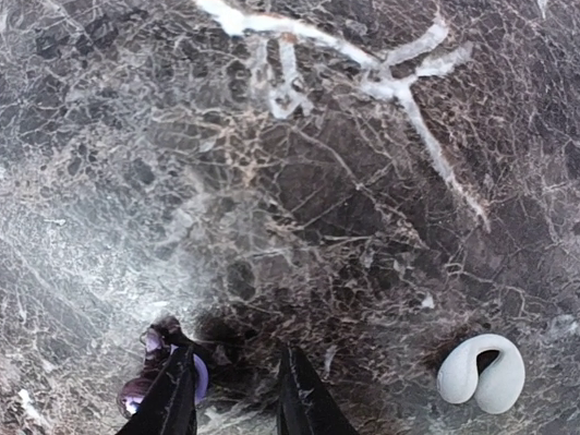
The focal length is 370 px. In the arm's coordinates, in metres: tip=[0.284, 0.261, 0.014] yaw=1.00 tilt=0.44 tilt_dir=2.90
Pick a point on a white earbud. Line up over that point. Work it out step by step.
White earbud: at (496, 390)
Spot straight below the gripper: (238, 356)
Gap right in the image ≈ 0.077 m
Gap up in the image ≈ -0.010 m
Image right, in the arm's axes = (cos(yaw), sin(yaw)) = (cos(1.00), sin(1.00)) = (0.540, 0.841)
Image up, in the arm's axes = (-sin(yaw), cos(yaw)) = (-0.841, 0.540)
Move = gap right · image right + gap up · image up = 0.077 · (0.540, 0.841) + (-0.010) · (-0.841, 0.540) = (0.050, 0.059) m
Target = tip + move = (0.284, 0.261) + (0.050, 0.059) = (0.334, 0.320) m
Length of the move = √(0.050² + 0.059²) = 0.077 m
Lined up before the move (within 0.02 m)? 0.077 ≥ 0.02, so no
